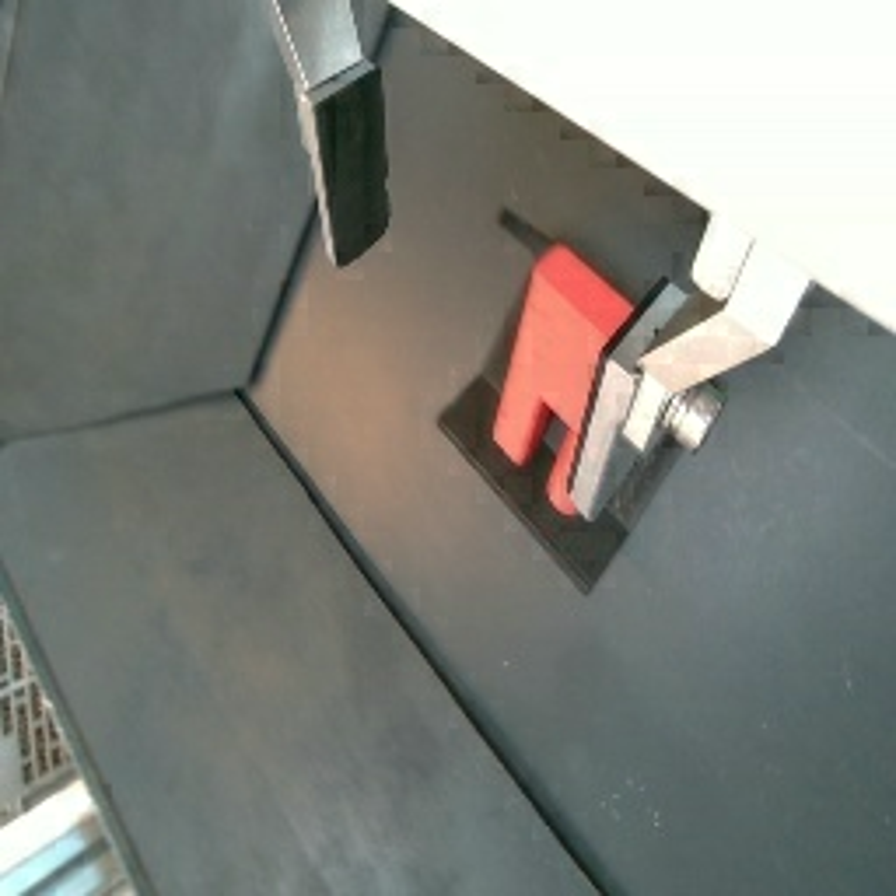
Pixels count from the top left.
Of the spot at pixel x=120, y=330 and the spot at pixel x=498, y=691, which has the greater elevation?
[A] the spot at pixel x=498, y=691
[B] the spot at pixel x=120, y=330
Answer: B
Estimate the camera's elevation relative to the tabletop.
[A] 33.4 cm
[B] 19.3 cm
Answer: A
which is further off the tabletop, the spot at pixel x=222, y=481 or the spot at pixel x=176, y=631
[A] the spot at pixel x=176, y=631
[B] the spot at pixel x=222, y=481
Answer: A
